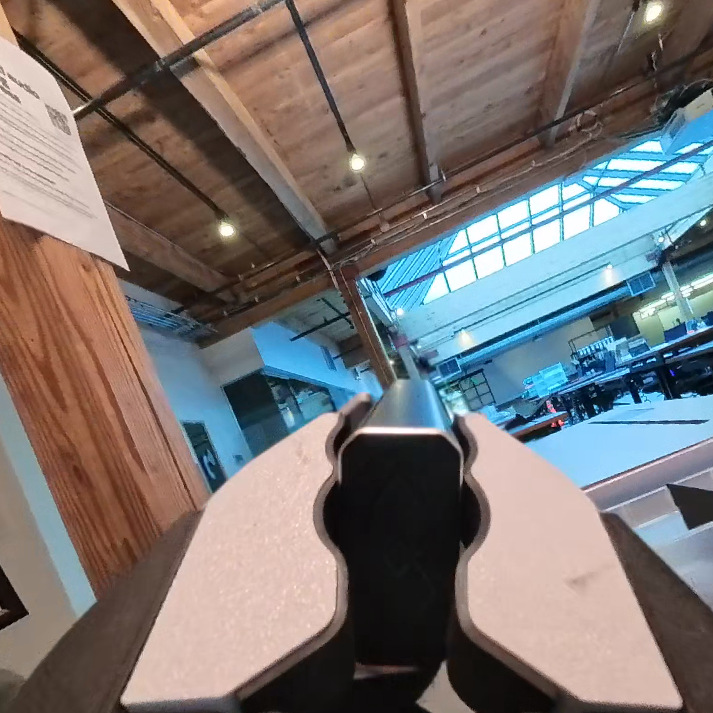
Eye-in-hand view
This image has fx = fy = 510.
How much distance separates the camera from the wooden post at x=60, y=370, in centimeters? It's roughly 89.4 centimeters from the lens.
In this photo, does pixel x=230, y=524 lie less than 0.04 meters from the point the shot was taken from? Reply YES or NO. NO
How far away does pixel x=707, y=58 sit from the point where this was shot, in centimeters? Roughly 520.7 centimeters.
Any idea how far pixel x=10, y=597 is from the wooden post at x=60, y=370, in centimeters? Looks like 36.1 centimeters.
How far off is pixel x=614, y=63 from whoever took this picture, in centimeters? 507.1 centimeters.
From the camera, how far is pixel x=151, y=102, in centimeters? It's roughly 357.2 centimeters from the lens.
